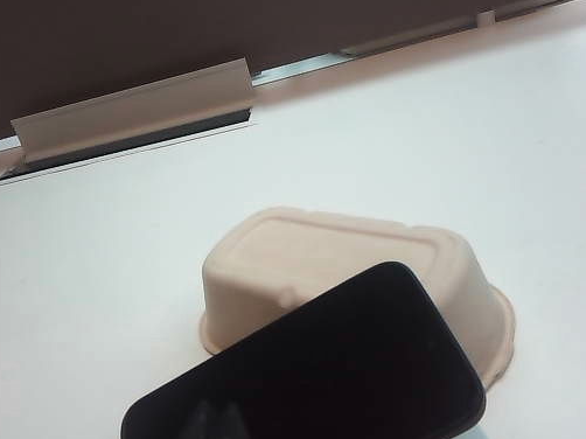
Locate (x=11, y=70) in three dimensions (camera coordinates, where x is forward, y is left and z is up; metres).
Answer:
(0.762, 0.412, 0.218)

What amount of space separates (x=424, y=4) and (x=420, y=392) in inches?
24.54

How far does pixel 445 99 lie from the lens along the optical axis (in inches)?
22.05

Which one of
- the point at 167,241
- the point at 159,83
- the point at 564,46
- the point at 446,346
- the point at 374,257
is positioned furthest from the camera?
the point at 159,83

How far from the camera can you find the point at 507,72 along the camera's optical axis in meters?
0.58

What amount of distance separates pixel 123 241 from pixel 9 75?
448mm

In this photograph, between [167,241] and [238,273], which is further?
[167,241]

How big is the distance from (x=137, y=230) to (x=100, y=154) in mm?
269

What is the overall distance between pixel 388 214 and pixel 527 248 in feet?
0.34

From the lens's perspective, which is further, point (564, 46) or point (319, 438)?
point (564, 46)

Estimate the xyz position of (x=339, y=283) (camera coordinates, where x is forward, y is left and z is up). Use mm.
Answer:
(272, -23, -33)

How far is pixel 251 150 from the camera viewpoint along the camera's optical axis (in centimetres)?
58.8

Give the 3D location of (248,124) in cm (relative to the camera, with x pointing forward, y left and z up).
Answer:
(66.0, 5.6, 11.9)

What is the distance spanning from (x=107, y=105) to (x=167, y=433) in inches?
23.91

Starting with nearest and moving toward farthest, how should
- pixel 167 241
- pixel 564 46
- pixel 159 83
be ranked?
1. pixel 167 241
2. pixel 564 46
3. pixel 159 83

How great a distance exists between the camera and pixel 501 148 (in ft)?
1.47

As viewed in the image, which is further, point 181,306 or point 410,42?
point 410,42

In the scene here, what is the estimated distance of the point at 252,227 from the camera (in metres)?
0.34

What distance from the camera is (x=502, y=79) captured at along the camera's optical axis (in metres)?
0.56

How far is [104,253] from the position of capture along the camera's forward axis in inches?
18.64

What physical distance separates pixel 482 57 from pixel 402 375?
1.706 feet

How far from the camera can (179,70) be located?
0.76 meters

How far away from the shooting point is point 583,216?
349 mm
